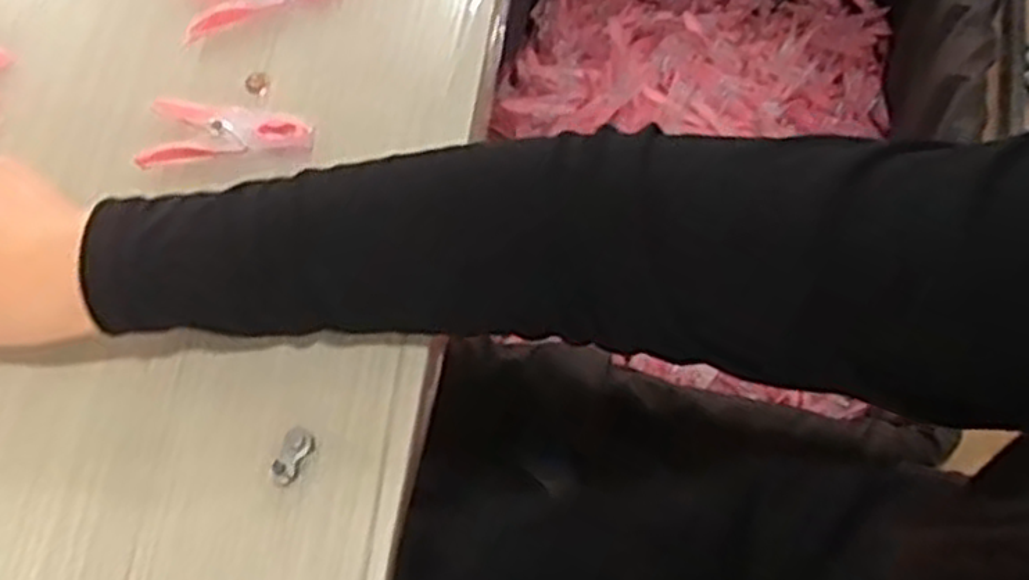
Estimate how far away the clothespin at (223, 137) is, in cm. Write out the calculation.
Edge pixels: (135, 156), (313, 136)
Actual size ≈ 8.4 cm
Size in pixels = √((313 − 135)² + (156 − 136)²) = 179 px
Focal length ≈ 960 px
Depth = focal length × actual size / size in pixels = 960 × 8.4 / 179 = 45.1 cm
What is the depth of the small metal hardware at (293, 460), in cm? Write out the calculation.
Edge pixels: (308, 430), (275, 483)
Actual size ≈ 2.6 cm
Size in pixels = √((308 − 275)² + (483 − 430)²) = 62 px
Depth = focal length × actual size / size in pixels = 960 × 2.6 / 62 = 40.3 cm
